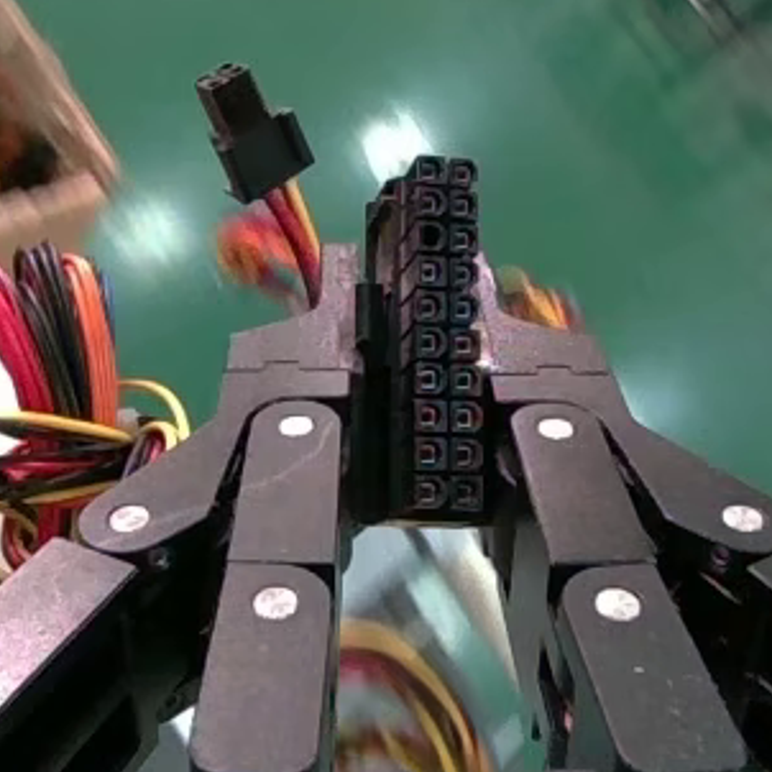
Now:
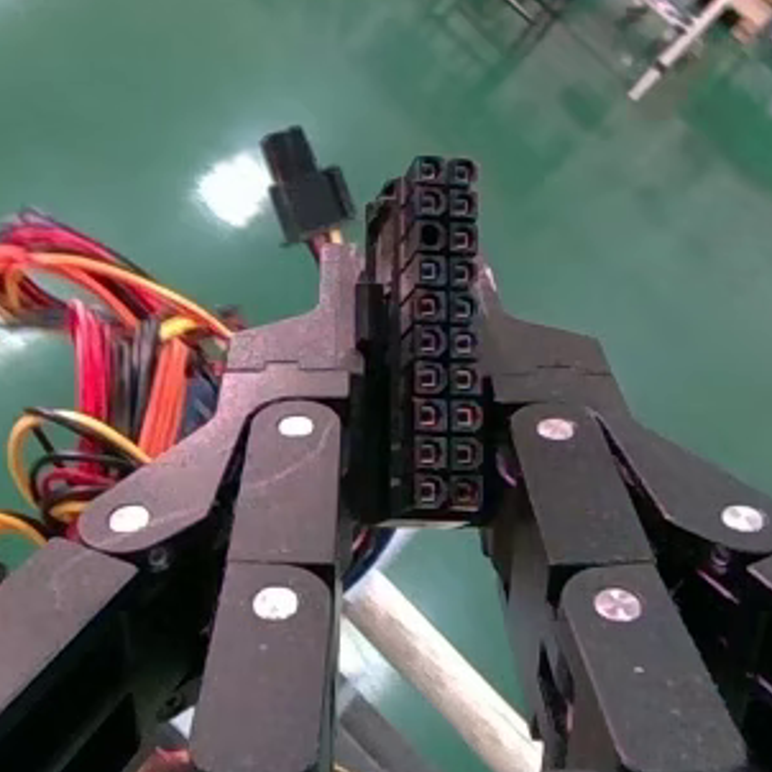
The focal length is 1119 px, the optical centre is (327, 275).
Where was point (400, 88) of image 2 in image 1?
[574, 81]
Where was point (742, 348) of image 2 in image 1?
out of view
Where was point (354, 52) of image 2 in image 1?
[535, 38]
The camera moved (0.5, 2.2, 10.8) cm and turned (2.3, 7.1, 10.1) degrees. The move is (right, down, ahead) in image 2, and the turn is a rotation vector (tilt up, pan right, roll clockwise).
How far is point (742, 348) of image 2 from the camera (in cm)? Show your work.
In image 1: out of view, so can't triangulate
Depth ≈ 333.3 cm
